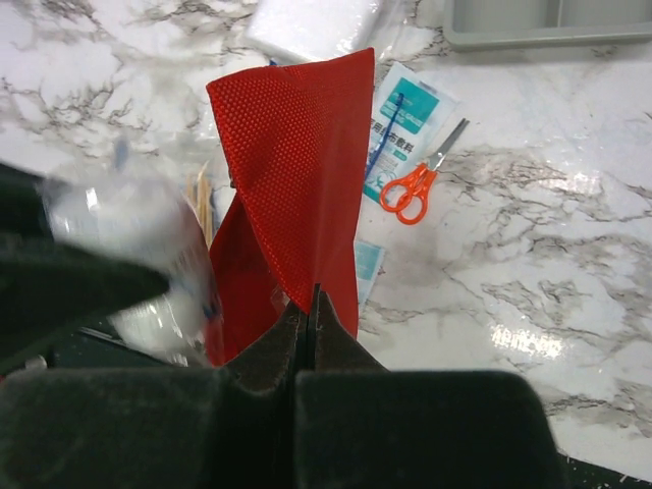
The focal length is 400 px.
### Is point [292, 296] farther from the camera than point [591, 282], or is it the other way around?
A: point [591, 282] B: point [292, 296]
A

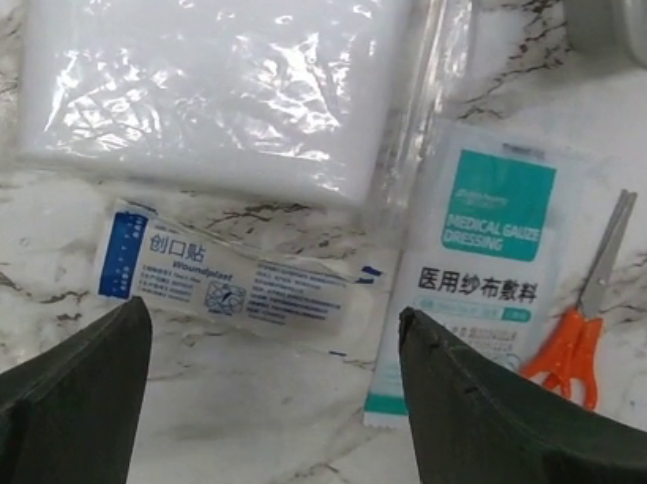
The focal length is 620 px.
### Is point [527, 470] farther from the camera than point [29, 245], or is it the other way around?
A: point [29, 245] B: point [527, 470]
A

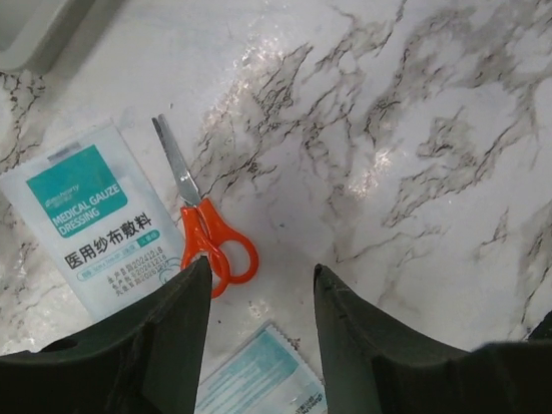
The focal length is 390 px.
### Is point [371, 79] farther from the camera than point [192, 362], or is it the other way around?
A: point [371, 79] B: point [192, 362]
A

